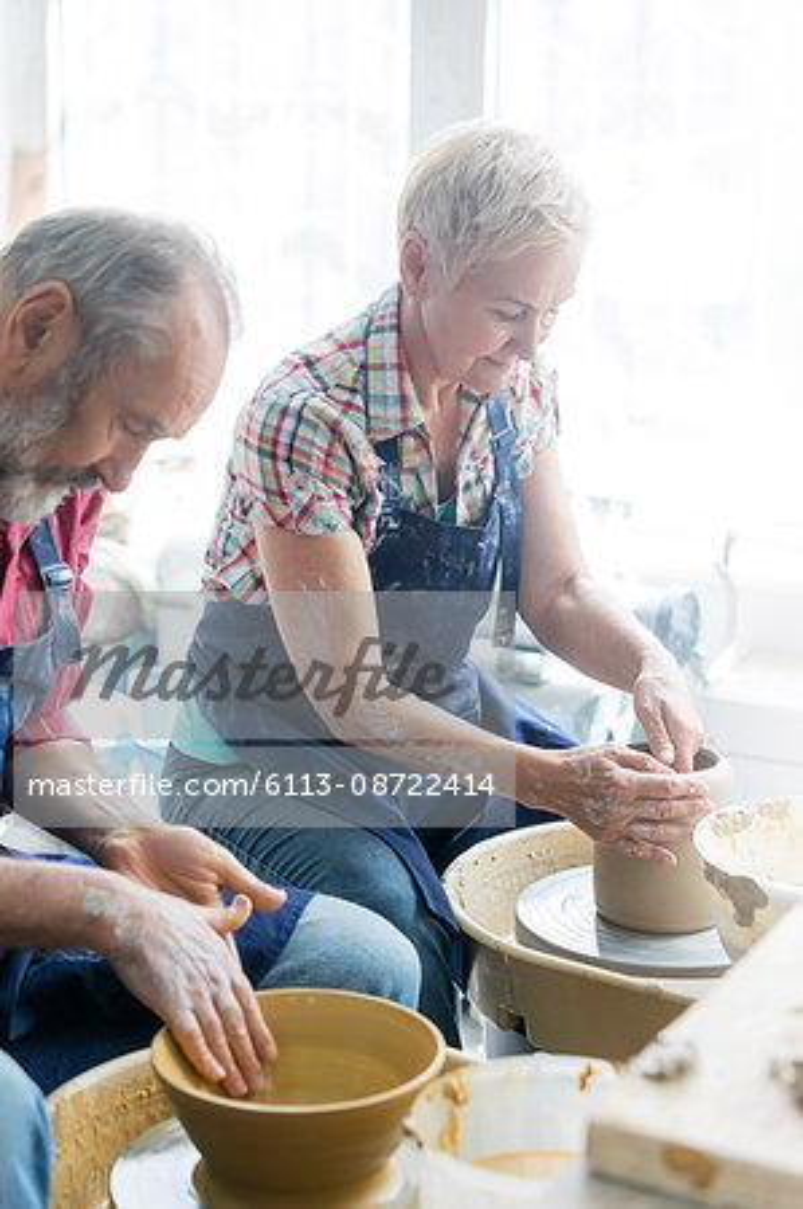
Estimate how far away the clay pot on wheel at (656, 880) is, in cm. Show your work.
Edge pixels: (700, 749), (700, 932)
Physical size ≈ 22.3 cm
Size in the image = 932 − 749 = 183 px
Focal length ≈ 1430 px
Distance = focal length × physical size ÷ size in the image = 1430 × 22.3 ÷ 183 = 174.3 cm
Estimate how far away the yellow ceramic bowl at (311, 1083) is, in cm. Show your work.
Edge pixels: (150, 1059), (445, 1059)
Physical size ≈ 24.8 cm
Size in the image = 445 − 150 = 295 px
Distance = focal length × physical size ÷ size in the image = 1430 × 24.8 ÷ 295 = 120.2 cm
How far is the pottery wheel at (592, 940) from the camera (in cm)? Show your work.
Edge pixels: (516, 901), (730, 959)
Physical size ≈ 27.2 cm
Size in the image = √((730 − 516)² + (959 − 901)²) = 222 px
Distance = focal length × physical size ÷ size in the image = 1430 × 27.2 ÷ 222 = 175.2 cm
